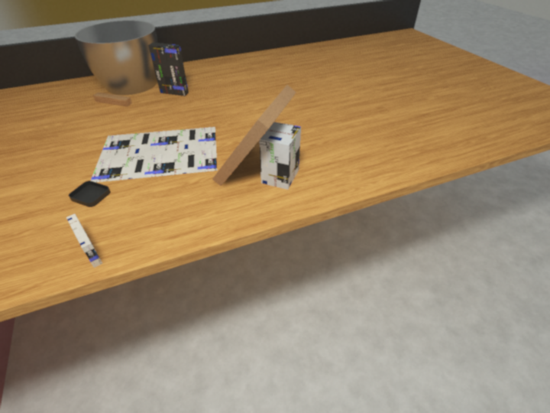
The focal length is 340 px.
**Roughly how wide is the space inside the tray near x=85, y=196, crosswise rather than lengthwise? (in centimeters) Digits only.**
6

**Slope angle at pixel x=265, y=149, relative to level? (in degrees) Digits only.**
90

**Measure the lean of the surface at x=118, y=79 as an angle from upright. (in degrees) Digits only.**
14

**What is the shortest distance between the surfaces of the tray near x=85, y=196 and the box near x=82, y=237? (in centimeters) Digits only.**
8

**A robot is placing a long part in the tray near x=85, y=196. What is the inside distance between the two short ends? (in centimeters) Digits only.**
7

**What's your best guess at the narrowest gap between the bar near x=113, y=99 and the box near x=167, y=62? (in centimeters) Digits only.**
10

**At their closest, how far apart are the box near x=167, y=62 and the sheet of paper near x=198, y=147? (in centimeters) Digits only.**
22

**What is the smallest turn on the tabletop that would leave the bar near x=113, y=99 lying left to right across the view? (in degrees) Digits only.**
18

